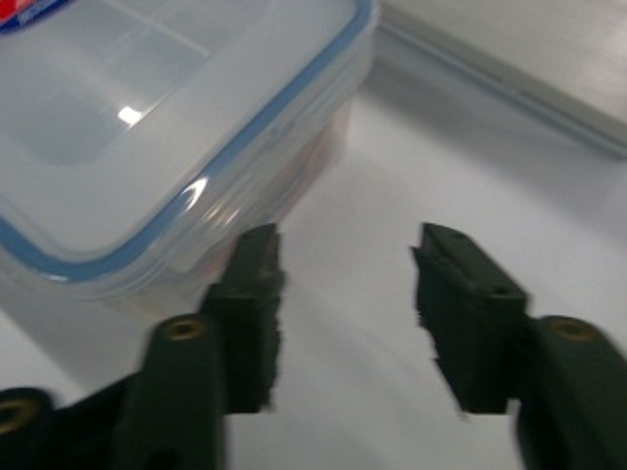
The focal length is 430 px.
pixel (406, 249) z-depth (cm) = 16.6
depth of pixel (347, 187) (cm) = 17.8
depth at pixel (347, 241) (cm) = 16.8
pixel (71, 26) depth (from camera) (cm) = 22.0
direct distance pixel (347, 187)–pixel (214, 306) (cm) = 11.5
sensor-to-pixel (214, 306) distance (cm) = 7.2
